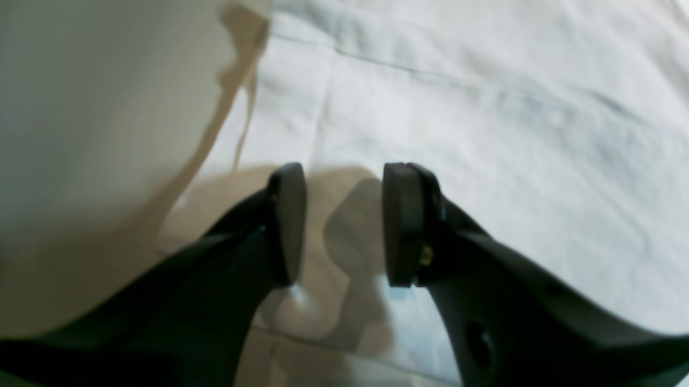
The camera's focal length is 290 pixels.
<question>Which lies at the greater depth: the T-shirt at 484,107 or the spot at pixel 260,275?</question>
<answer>the T-shirt at 484,107</answer>
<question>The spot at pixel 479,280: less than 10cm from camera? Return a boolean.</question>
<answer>true</answer>
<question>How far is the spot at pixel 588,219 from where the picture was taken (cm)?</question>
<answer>15.0cm</answer>
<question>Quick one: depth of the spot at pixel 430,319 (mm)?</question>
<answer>131mm</answer>
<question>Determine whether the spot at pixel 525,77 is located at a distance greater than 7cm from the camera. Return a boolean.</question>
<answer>true</answer>
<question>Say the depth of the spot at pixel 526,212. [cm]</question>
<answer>14.9cm</answer>
